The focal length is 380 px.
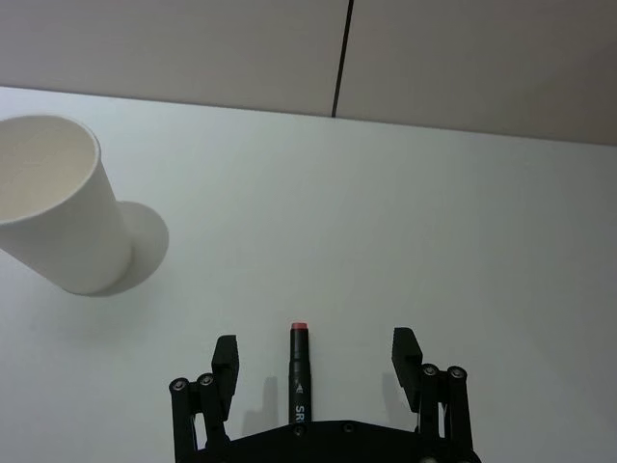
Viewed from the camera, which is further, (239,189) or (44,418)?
(239,189)

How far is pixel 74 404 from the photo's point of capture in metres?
0.29

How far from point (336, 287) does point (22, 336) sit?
0.898ft

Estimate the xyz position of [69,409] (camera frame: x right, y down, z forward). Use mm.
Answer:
(-182, 135, 284)

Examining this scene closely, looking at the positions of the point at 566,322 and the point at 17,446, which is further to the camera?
the point at 566,322

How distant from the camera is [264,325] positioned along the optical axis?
1.102 ft

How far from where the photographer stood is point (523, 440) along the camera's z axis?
0.30 metres

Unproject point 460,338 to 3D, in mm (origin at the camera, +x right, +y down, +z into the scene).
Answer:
(138, 98, 347)

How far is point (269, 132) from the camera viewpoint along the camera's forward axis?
46.5 centimetres

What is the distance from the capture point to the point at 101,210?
0.907 ft

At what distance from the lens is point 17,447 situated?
0.27 metres

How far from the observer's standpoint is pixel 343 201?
425mm

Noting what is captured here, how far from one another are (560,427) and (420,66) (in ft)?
1.25

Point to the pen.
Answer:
[298, 384]

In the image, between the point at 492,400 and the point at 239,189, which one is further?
the point at 239,189

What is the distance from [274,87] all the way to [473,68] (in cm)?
23.2

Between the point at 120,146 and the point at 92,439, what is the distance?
1.018ft

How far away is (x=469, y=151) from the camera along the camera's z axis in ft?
1.57
